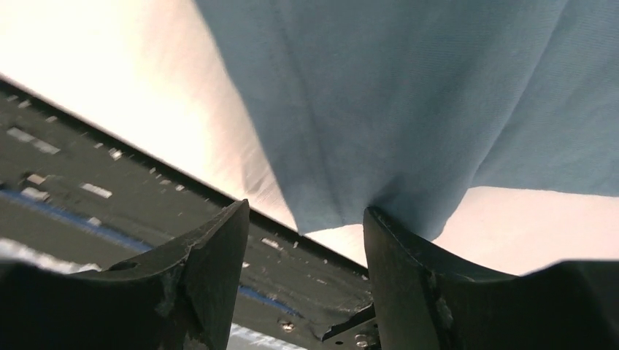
Of the spot at (105, 168) and the spot at (524, 247), the one farther from the camera is the spot at (524, 247).
Comparing how far the spot at (223, 327) and the spot at (172, 196) are from the camera, the nearer is the spot at (223, 327).
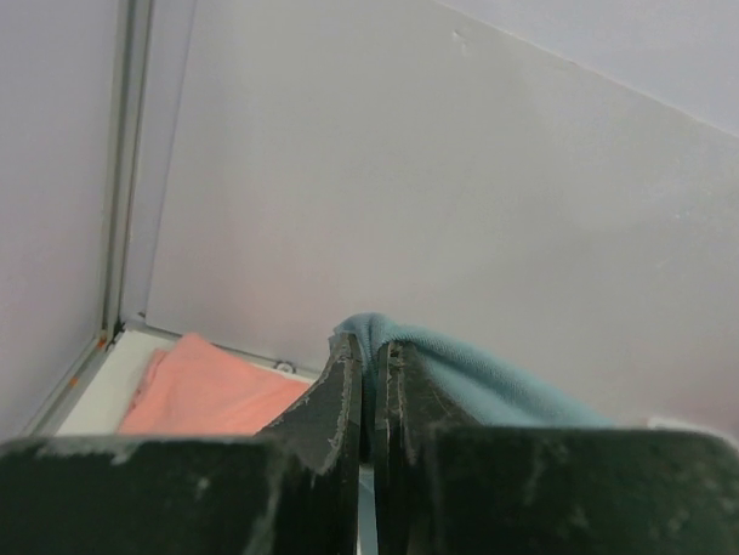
Of the spot at (35, 66) and the spot at (380, 170), the one farther from the camera is the spot at (380, 170).
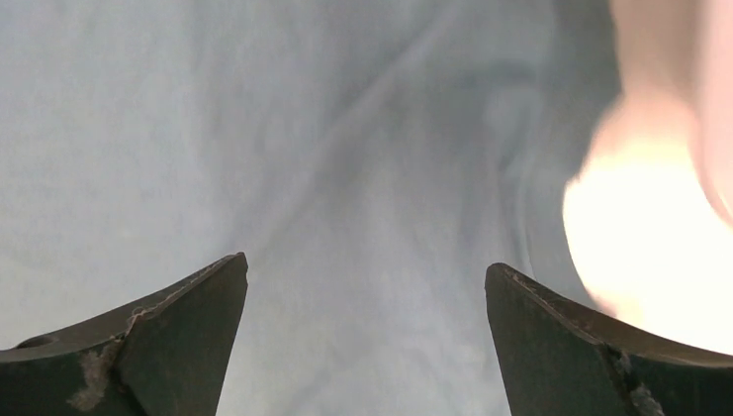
Of the spot at (108, 397) and the spot at (225, 64), the one farther from the camera is the spot at (225, 64).
